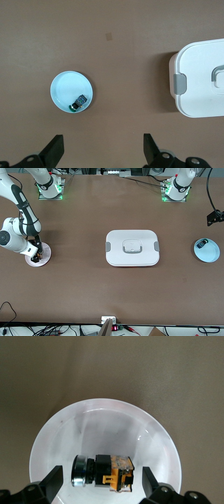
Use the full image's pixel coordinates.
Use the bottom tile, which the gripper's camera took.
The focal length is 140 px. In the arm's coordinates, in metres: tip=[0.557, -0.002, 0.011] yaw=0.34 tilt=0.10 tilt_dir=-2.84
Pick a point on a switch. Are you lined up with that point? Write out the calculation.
Switch: pixel (103, 473)
Where the gripper would land: (104, 469)
Error right in the picture ~ 0.003 m
Error up in the picture ~ 0.005 m (measured in the arm's xy plane; from this camera angle, the point appears below the landing spot)
Picture right, in the arm's axes = (cos(yaw), sin(yaw)) = (cos(0.34), sin(0.34)) = (0.943, 0.333)
Picture up, in the arm's axes = (-sin(yaw), cos(yaw)) = (-0.333, 0.943)
Move = error right * picture right + error up * picture up = 0.003 * (0.943, 0.333) + 0.005 * (-0.333, 0.943) = (0.001, 0.006) m
Target = tip + move = (0.557, -0.002) + (0.001, 0.006) = (0.558, 0.004) m
Length of the move = sqrt(0.001**2 + 0.006**2) = 0.006 m
Lined up (within 0.02 m)? 0.006 < 0.02, so yes
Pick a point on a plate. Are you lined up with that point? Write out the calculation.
Plate: pixel (104, 427)
Where the gripper would land: (104, 469)
Error right in the picture ~ 0.001 m
Error up in the picture ~ 0.050 m
Picture right, in the arm's axes = (cos(yaw), sin(yaw)) = (cos(0.34), sin(0.34)) = (0.943, 0.333)
Picture up, in the arm's axes = (-sin(yaw), cos(yaw)) = (-0.333, 0.943)
Move = error right * picture right + error up * picture up = 0.001 * (0.943, 0.333) + 0.050 * (-0.333, 0.943) = (-0.016, 0.047) m
Target = tip + move = (0.557, -0.002) + (-0.016, 0.047) = (0.541, 0.045) m
Length of the move = sqrt((-0.016)**2 + 0.047**2) = 0.050 m
Lined up (within 0.02 m)? 0.050 >= 0.02, so no
